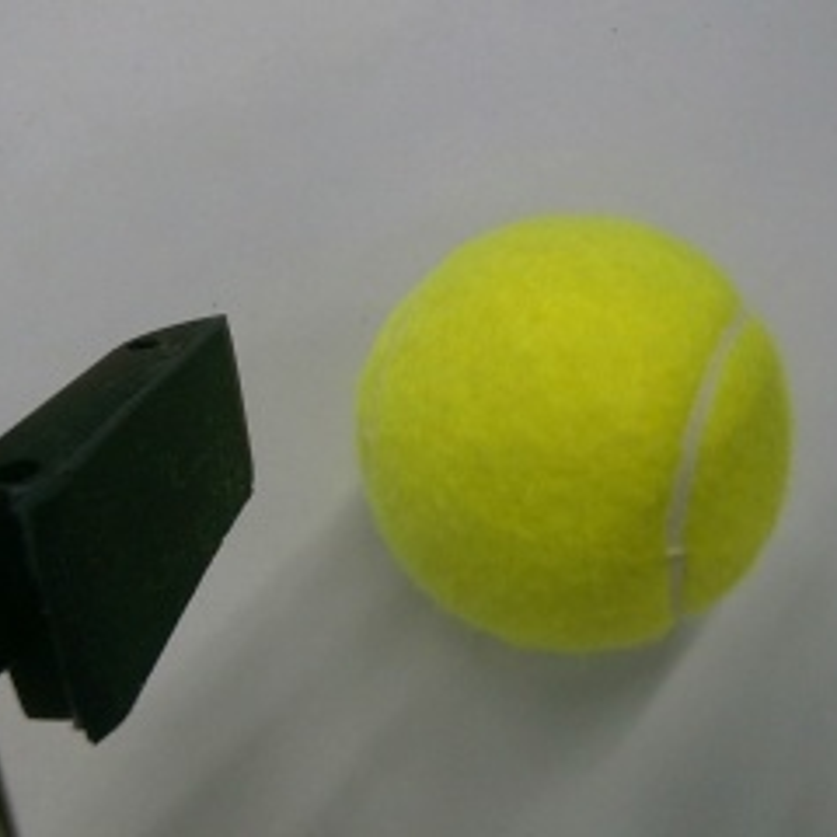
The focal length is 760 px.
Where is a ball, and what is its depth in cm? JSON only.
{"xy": [573, 434], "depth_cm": 8.8}
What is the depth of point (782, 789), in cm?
13.5
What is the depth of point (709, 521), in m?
0.094
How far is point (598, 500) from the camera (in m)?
0.089
